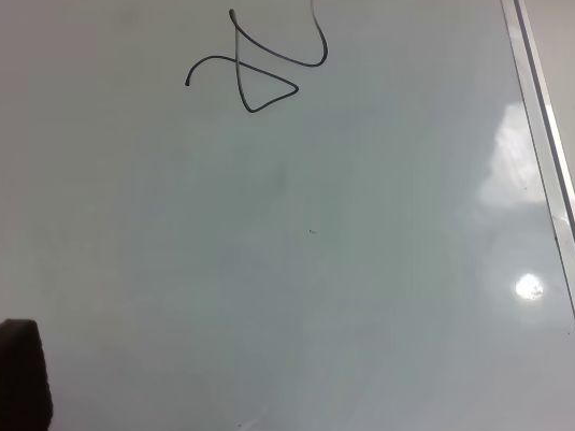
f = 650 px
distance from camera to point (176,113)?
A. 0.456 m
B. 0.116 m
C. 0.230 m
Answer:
A.
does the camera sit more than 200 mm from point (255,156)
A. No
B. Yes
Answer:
B.
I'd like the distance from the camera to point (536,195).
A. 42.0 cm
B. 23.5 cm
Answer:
A.
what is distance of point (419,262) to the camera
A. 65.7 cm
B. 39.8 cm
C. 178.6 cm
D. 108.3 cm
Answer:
B.
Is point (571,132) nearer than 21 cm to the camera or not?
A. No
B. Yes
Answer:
A.
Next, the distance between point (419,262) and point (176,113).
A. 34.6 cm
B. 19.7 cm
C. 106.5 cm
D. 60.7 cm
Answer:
B.
